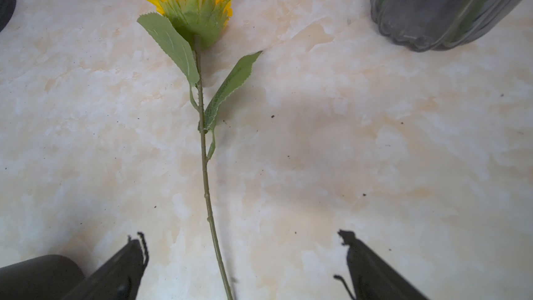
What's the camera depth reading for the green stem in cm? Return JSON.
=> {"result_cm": 20.8}
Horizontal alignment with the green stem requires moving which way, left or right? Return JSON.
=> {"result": "left"}
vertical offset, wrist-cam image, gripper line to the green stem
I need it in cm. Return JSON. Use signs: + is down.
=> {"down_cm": -7.4}
